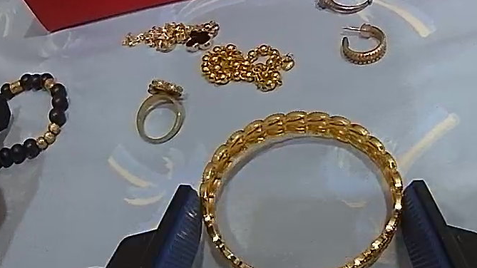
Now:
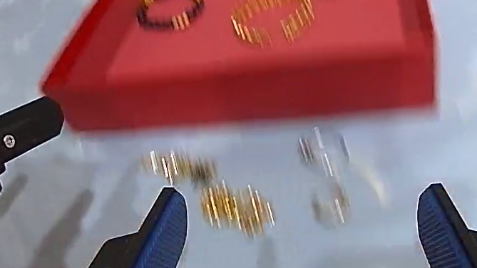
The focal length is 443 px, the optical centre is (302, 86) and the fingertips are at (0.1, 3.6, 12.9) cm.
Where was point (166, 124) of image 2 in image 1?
out of view
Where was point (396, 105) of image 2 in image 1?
out of view
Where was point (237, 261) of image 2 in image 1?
[249, 118]
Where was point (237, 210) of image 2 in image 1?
[247, 65]
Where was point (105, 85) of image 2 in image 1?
out of view
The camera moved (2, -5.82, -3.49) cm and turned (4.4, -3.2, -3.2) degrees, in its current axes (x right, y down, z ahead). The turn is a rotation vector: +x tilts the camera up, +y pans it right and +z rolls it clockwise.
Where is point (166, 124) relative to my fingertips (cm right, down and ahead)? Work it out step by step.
In image 1: out of view, so can't triangulate
Estimated depth ≈ 25.7 cm
Right of the camera ≈ -8.2 cm
Down from the camera ≈ 2.3 cm
Offset = (right, down, depth) - fingertips = (-8.2, 2.3, 25.7) - (0.1, 3.6, 12.9) = (-8.3, -1.3, 12.8) cm
Between the fingers? no
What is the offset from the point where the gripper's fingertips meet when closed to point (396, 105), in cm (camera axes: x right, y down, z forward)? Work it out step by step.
In image 1: out of view, so can't triangulate
Estimated depth ≈ 22.8 cm
Right of the camera = (x - centre x) · depth / focal length = (396 - 302) · 22.8 / 443 = 4.8 cm
Down from the camera = (y - centre y) · depth / focal length = (105 - 86) · 22.8 / 443 = 1.0 cm
Offset = (right, down, depth) - fingertips = (4.8, 1.0, 22.8) - (0.1, 3.6, 12.9) = (4.7, -2.6, 9.9) cm
Between the fingers? no
